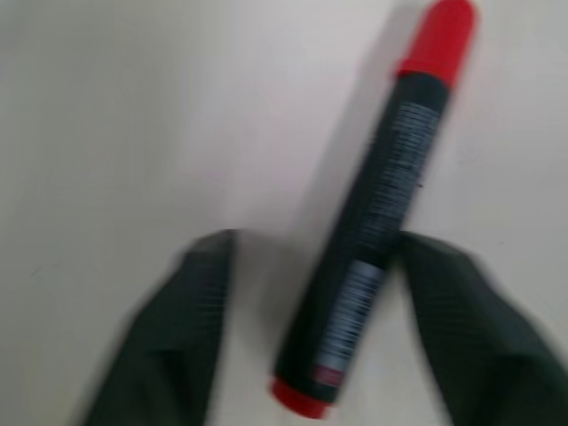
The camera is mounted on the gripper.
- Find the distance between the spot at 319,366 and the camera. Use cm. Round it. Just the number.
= 8
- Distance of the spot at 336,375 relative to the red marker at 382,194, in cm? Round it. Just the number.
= 5
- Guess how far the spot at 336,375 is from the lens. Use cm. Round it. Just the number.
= 9
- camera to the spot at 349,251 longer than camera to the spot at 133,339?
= Yes
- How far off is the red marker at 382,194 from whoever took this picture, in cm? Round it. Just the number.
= 9
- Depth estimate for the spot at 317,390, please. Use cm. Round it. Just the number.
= 8
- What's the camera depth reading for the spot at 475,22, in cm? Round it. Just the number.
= 10
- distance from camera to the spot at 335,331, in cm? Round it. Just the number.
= 9
